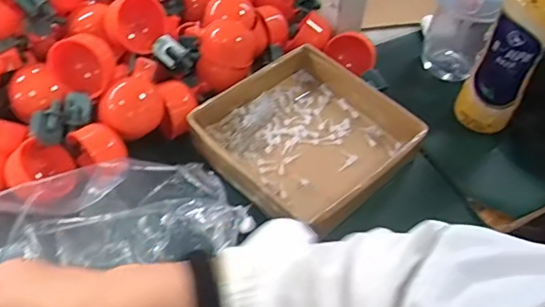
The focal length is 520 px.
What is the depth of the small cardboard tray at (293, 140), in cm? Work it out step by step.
Edges: (239, 191), (363, 80)
Real span ≈ 18.3 cm
Span in the image = √((363 − 239)² + (191 − 80)²) = 166 px
Distance = focal length × real span / span in the image = 520 × 18.3 / 166 = 57.3 cm
